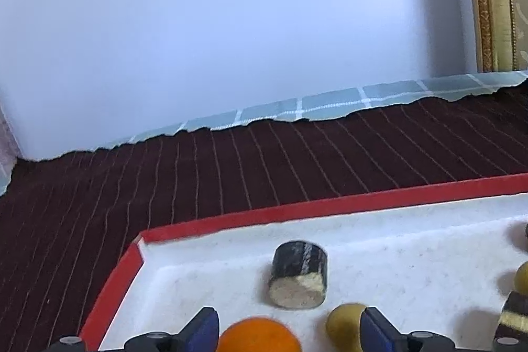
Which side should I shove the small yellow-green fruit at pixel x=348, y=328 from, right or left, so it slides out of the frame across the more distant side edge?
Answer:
right
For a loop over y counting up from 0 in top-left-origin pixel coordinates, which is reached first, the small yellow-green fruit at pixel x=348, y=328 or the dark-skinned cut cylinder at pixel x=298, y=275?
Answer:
the dark-skinned cut cylinder
